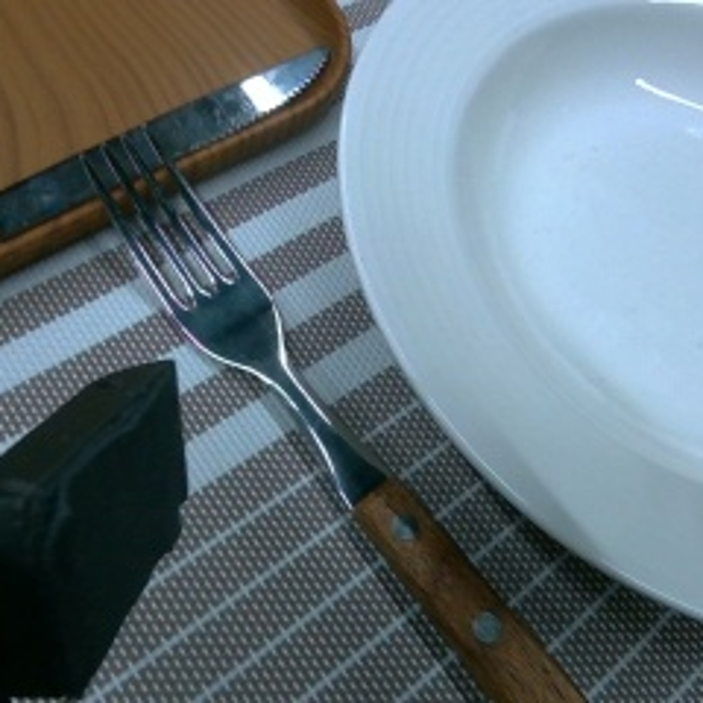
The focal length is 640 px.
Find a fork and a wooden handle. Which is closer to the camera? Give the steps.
Fork: pixel (194, 270), depth ≈ 16.5 cm
Wooden handle: pixel (514, 666), depth ≈ 13.1 cm
Compare the depths: 13.1 < 16.5
Closer: wooden handle
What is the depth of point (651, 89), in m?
0.20
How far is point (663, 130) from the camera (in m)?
0.20
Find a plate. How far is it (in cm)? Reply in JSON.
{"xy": [678, 188], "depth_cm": 19.5}
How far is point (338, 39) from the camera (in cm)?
19.0
